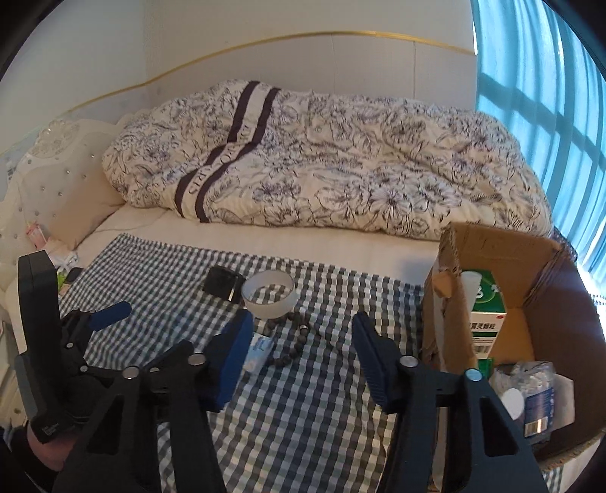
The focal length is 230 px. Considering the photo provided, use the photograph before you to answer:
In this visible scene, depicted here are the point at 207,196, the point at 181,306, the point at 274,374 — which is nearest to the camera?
the point at 274,374

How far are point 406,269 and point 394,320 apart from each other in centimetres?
12.7

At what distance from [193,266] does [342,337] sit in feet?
1.067

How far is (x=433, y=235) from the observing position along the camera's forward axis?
415 millimetres

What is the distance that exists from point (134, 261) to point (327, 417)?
1.720ft

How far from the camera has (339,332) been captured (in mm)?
307

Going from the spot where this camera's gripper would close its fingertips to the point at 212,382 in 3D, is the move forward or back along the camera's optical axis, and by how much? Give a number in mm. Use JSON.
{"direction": "back", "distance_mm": 63}

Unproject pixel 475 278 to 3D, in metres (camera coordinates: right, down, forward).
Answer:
(0.155, 0.022, 0.168)

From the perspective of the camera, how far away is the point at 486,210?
370 mm

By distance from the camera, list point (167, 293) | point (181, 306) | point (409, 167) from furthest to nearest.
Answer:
point (409, 167) → point (167, 293) → point (181, 306)

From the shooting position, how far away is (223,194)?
54.4cm

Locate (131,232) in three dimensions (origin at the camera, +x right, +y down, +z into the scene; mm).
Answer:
(-530, -69, 585)

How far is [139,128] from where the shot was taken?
0.685 m

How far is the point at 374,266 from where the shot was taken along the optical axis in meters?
0.406

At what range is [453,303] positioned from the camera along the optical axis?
6.55 inches

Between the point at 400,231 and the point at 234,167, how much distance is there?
1.595 ft

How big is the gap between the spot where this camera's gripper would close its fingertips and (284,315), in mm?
215

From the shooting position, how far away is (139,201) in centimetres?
66.4

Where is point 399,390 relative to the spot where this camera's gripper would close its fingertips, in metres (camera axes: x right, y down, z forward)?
(0.032, 0.009, -0.065)

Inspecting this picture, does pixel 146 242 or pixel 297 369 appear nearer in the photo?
pixel 297 369

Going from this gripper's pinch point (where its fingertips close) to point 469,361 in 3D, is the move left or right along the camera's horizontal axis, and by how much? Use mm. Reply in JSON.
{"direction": "right", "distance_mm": 112}

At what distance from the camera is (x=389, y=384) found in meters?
0.067

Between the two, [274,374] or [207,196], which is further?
[207,196]

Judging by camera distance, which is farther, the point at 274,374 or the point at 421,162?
the point at 421,162

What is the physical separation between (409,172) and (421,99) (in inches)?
28.30

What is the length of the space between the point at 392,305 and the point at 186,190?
587 millimetres

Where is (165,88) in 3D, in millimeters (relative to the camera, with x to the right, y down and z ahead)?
(-939, -1139, 1086)
